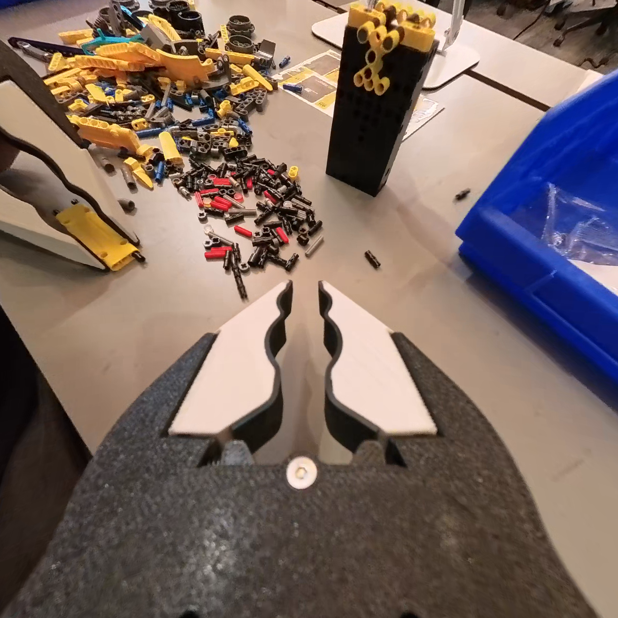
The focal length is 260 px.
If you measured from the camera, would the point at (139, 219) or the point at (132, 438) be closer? the point at (132, 438)
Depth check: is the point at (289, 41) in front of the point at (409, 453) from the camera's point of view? no
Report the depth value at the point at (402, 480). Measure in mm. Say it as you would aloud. fifty-one millimetres
